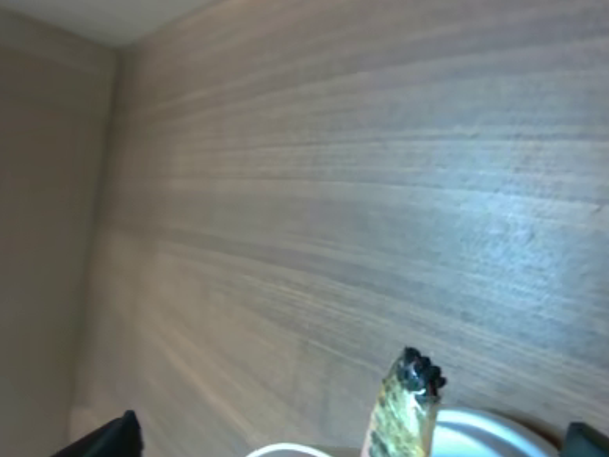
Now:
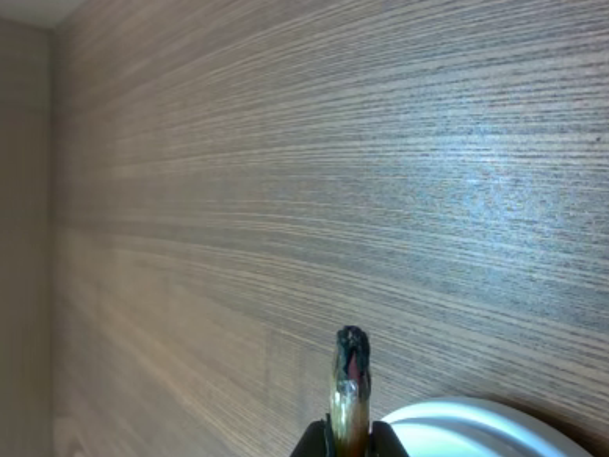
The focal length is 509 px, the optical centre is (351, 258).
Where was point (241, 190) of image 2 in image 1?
[289, 214]
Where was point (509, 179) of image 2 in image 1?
[525, 233]
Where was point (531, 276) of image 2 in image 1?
[537, 314]
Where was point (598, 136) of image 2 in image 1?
[599, 207]
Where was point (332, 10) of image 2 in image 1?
[389, 74]
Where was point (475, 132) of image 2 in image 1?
[500, 191]
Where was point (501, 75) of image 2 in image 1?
[526, 149]
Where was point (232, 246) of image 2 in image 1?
[274, 263]
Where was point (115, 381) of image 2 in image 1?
[142, 375]
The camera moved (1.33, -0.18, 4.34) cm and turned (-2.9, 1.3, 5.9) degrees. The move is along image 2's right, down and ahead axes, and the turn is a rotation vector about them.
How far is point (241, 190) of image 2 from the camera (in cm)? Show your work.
Match in image 1: (289, 214)
Lens distortion: small
Without the rotation = (289, 214) rotated by (2.9, -1.3, -5.9) degrees = (271, 195)
Shift in x = 271 - 241 = 30 px
Pixels from centre = 271 - 351 = -80 px
Depth = (focal length * move right - pixels from centre * move ahead) / shift = (509 * 1.33 - (-80) * 4.34) / 30 = (676.97 - (-347.2)) / 30 = 1024.17 / 30 = 34.1 cm
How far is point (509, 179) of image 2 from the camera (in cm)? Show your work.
Match in image 1: (525, 233)
Lens distortion: small
Without the rotation = (525, 233) rotated by (2.9, -1.3, -5.9) degrees = (508, 190)
Shift in y = 190 - 179 = 11 px
Pixels from centre = 190 - 258 = -68 px
Depth = (focal length * move down - pixels from centre * move ahead) / shift = (509 * (-0.18) - (-68) * 4.34) / 11 = (-91.62 - (-295.12)) / 11 = 203.5 / 11 = 18.5 cm
